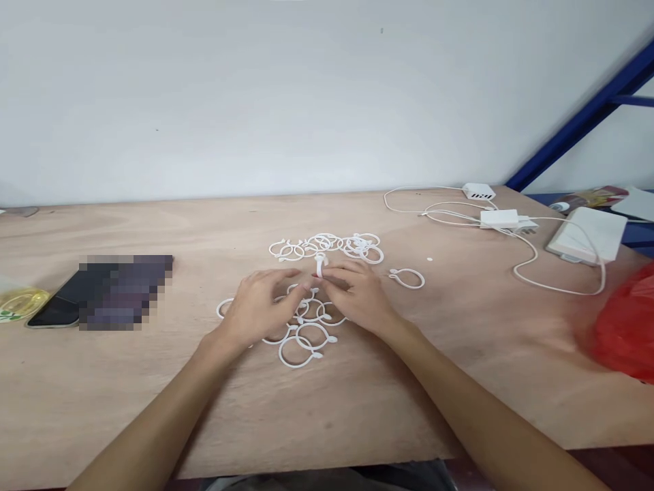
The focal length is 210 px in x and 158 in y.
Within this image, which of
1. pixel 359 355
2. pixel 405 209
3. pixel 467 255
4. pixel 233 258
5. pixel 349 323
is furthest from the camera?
pixel 405 209

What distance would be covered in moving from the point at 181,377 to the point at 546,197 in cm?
95.7

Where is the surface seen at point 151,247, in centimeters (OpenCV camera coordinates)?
(-35.2, 0.7, 36.8)

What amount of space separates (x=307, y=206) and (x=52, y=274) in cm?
53.8

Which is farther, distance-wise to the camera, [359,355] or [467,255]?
[467,255]

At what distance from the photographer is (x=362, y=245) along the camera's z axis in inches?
16.68

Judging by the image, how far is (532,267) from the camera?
44.1 cm

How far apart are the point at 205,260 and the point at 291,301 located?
8.87 inches

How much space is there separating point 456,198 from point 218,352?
682 millimetres

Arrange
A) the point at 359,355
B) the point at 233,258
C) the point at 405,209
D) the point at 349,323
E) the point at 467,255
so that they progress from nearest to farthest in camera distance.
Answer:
the point at 359,355 < the point at 349,323 < the point at 233,258 < the point at 467,255 < the point at 405,209

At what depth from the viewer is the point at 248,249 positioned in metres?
0.395

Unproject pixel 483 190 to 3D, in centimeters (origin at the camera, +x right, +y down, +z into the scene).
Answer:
(39.6, -18.9, 62.9)

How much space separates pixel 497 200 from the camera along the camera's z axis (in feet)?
2.121

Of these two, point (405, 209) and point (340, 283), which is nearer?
point (340, 283)

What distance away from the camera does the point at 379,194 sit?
2.006 ft

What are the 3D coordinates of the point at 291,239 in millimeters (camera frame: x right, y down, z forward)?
(-75, -15, 427)

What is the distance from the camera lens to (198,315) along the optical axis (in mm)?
284

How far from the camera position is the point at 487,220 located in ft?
1.657

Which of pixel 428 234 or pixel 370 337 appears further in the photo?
pixel 428 234

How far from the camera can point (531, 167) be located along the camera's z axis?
2.153ft

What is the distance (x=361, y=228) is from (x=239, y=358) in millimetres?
374

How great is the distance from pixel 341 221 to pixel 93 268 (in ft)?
1.607

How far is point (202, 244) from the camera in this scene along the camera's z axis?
15.45 inches
